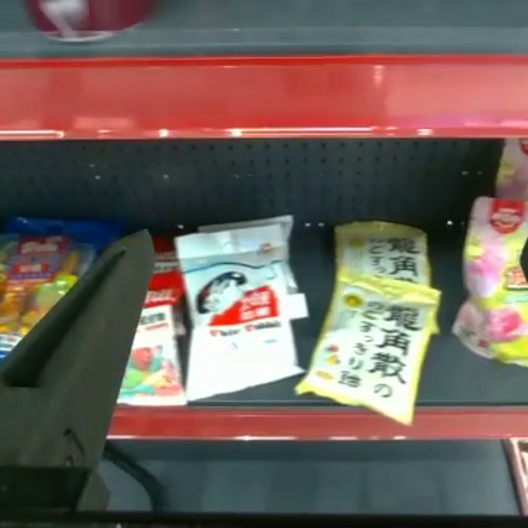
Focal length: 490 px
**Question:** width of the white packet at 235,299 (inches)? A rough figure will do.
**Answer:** 5 inches

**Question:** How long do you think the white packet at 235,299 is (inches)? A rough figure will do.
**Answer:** 8 inches

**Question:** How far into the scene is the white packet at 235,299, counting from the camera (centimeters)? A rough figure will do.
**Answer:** 61 centimeters

